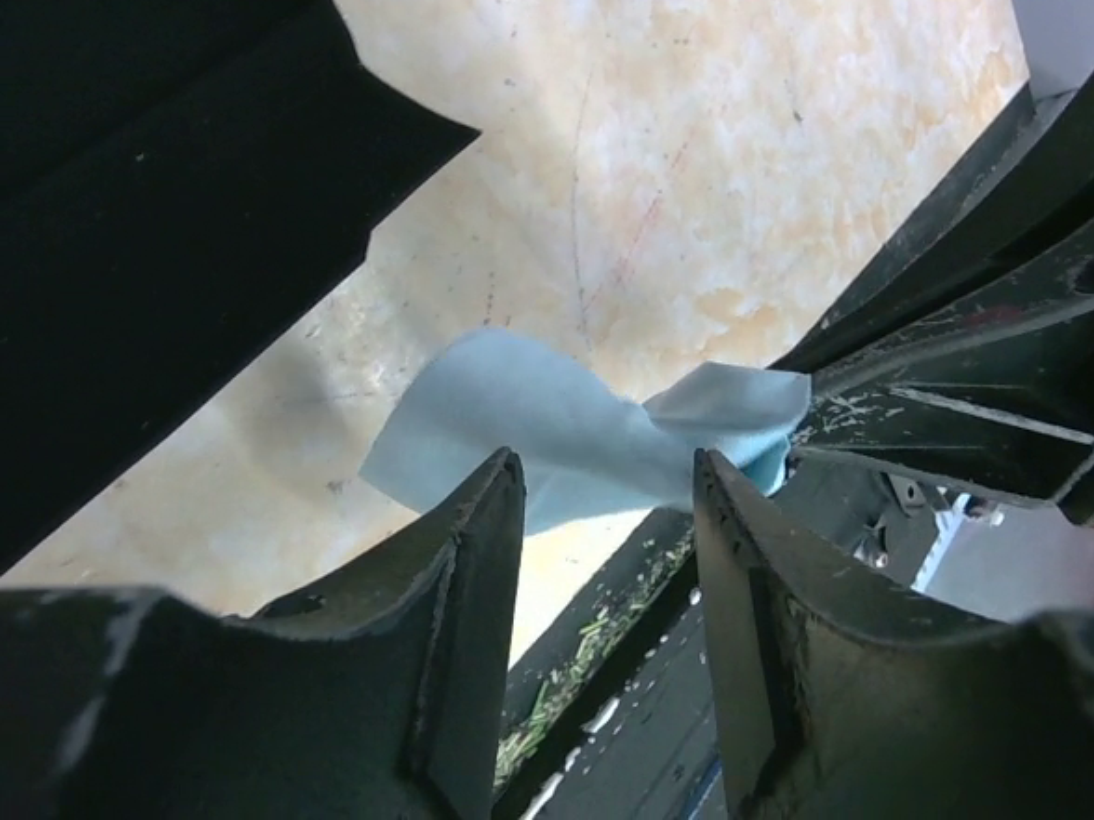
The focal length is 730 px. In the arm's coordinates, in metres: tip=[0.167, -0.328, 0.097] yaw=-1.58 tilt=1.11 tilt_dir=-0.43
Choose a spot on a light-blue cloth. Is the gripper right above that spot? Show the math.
Light-blue cloth: at (601, 452)
Going straight down, the gripper lands at: (572, 466)
Offset right in the picture: about 0.005 m
Offset up in the picture: about 0.003 m
Picture right, in the arm's axes = (cos(yaw), sin(yaw)) = (cos(-1.58), sin(-1.58)) = (-0.009, -1.000)
Picture up, in the arm's axes = (-sin(yaw), cos(yaw)) = (1.000, -0.009)
Move = offset right * picture right + offset up * picture up = 0.005 * (-0.009, -1.000) + 0.003 * (1.000, -0.009) = (0.003, -0.005) m
Target = tip + move = (0.167, -0.328) + (0.003, -0.005) = (0.170, -0.333) m
Length of the move = sqrt(0.003^2 + (-0.005)^2) = 0.006 m
Lined up (within 0.02 m)? 0.006 < 0.02, so yes
